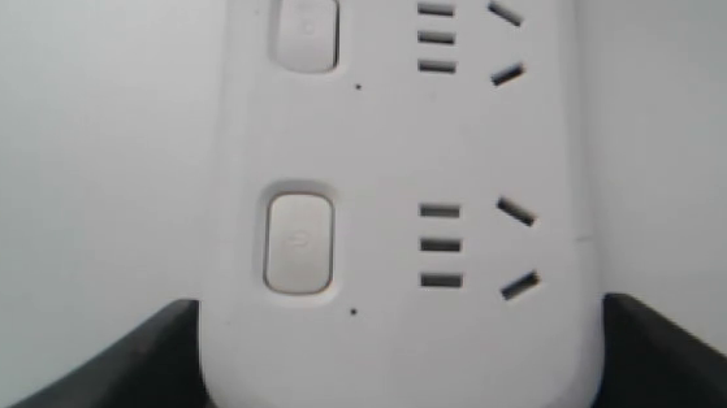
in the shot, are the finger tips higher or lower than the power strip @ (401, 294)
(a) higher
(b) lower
b
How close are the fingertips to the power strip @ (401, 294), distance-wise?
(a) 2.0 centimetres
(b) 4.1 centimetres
a
